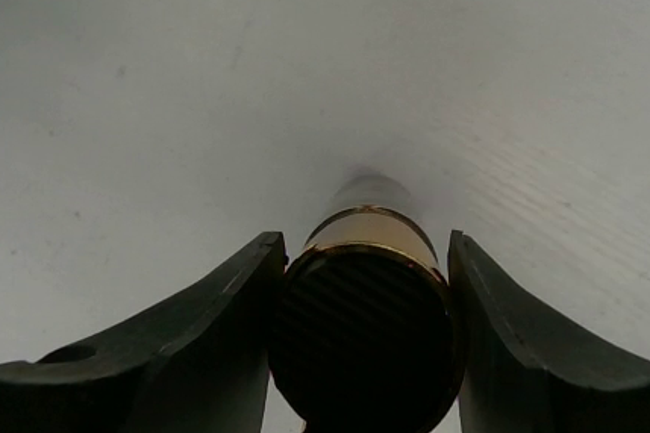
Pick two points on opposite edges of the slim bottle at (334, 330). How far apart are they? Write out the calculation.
Real size ≈ 3.9 cm
Edge pixels: (269, 356), (448, 286)
Size in pixels = √((448 - 269)² + (356 - 286)²) = 192 px
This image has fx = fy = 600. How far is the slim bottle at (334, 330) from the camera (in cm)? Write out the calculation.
Depth = focal length · real size / size in pixels = 600 · 3.9 / 192 = 12.2 cm
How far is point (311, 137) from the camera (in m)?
0.312
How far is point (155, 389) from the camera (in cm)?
6.7
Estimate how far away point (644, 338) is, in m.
0.296
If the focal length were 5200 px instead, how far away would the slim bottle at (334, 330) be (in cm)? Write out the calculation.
Depth = focal length · real size / size in pixels = 5200 · 3.9 / 192 = 105.6 cm
